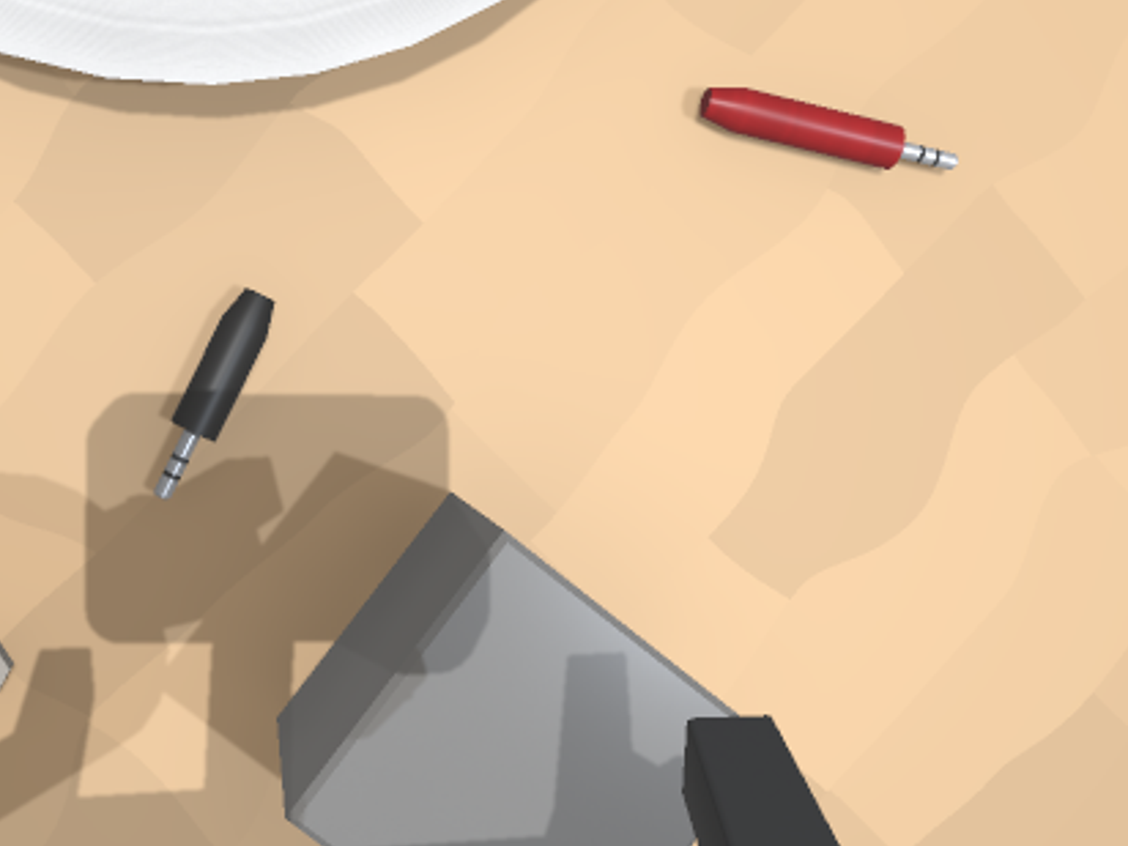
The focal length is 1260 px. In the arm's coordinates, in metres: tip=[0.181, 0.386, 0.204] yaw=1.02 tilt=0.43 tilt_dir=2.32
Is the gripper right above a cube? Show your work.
Cube: pixel (496, 751)
Spot straight below the gripper: (290, 580)
Gap right in the image ≈ 0.030 m
Gap up in the image ≈ -0.018 m
Image right, in the arm's axes = (cos(yaw), sin(yaw)) = (cos(1.02), sin(1.02)) = (0.523, 0.852)
Image up, in the arm's axes = (-sin(yaw), cos(yaw)) = (-0.852, 0.523)
Move = gap right × image right + gap up × image up = 0.030 × (0.523, 0.852) + (-0.018) × (-0.852, 0.523) = (0.031, 0.016) m
Goal = tip + move = (0.181, 0.386) + (0.031, 0.016) = (0.212, 0.402) m
Distance to move = √(0.031² + 0.016²) = 0.035 m
Lined up (within 0.02 m)? 0.035 ≥ 0.02, so no
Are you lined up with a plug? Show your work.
Plug: pixel (217, 381)
Spot straight below the gripper: (290, 580)
Gap right in the image ≈ -0.012 m
Gap up in the image ≈ 0.041 m
Image right, in the arm's axes = (cos(yaw), sin(yaw)) = (cos(1.02), sin(1.02)) = (0.523, 0.852)
Image up, in the arm's axes = (-sin(yaw), cos(yaw)) = (-0.852, 0.523)
Move = gap right × image right + gap up × image up = -0.012 × (0.523, 0.852) + 0.041 × (-0.852, 0.523) = (-0.041, 0.011) m
Goal = tip + move = (0.181, 0.386) + (-0.041, 0.011) = (0.140, 0.397) m
Distance to move = √((-0.041)² + 0.011²) = 0.042 m
Lined up (within 0.02 m)? 0.042 ≥ 0.02, so no
